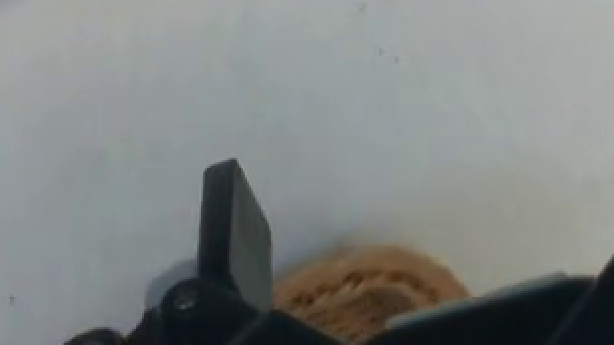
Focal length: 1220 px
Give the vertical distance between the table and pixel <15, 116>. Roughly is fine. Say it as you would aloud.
zero centimetres

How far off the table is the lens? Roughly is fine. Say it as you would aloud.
forty-four centimetres

